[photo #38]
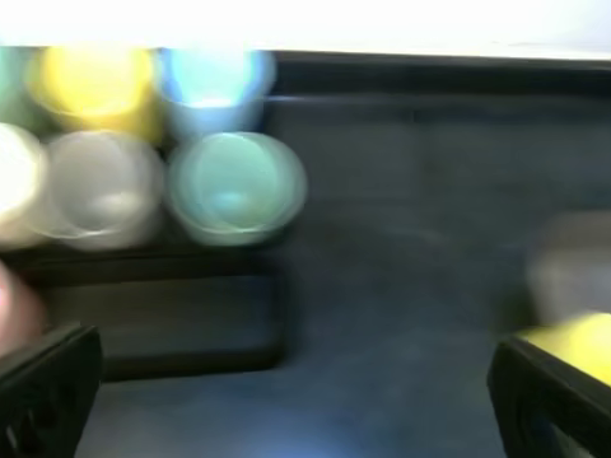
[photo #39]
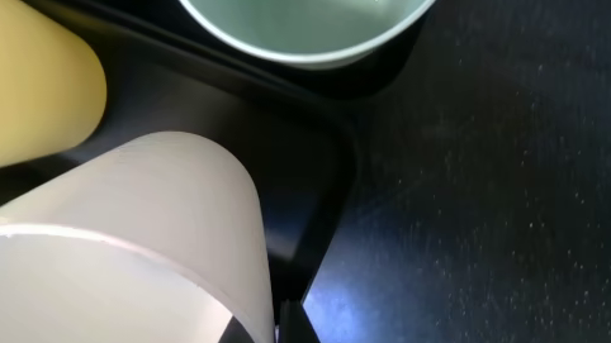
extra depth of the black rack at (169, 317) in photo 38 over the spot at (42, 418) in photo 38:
9.7 in
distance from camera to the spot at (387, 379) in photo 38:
13.9 in
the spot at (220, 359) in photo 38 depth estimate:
12.9 in
